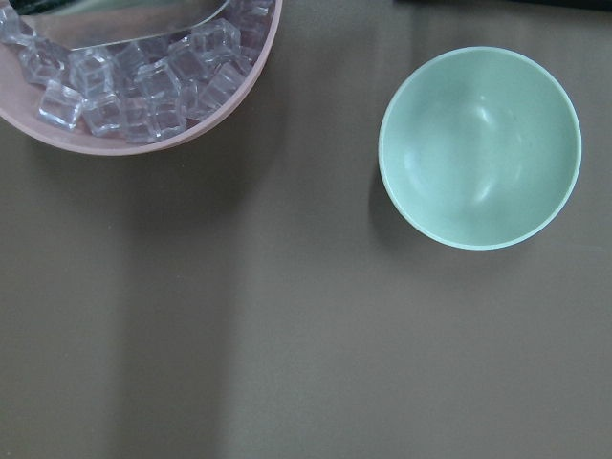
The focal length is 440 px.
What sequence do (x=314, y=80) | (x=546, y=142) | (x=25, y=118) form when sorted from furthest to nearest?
1. (x=314, y=80)
2. (x=546, y=142)
3. (x=25, y=118)

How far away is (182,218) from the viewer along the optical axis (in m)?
0.351

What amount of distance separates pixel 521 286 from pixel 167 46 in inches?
12.43

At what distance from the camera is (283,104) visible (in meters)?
0.349

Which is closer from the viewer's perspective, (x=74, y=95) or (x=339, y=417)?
(x=74, y=95)

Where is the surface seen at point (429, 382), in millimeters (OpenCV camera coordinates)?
(98, 124, 355)

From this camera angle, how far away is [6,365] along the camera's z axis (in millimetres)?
354

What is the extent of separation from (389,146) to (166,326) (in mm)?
222

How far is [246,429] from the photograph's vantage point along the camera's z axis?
0.356 meters

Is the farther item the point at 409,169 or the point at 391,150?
the point at 409,169

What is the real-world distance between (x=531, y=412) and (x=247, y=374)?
0.231 meters

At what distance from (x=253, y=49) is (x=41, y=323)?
0.270 m

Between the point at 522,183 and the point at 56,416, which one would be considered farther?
the point at 56,416

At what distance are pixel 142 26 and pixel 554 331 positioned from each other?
371mm

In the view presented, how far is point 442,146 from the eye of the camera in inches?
13.55

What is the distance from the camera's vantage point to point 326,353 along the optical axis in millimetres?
354

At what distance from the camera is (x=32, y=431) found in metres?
0.355

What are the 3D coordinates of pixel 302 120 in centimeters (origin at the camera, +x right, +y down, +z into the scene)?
(-0.4, -8.5, 34.9)

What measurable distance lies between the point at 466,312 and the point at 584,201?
12.9 centimetres

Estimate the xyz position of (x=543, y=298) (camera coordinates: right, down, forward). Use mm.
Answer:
(189, 57, 353)

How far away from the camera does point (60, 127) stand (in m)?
0.285

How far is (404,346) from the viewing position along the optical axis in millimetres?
354

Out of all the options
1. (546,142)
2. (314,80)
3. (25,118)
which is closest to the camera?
(25,118)
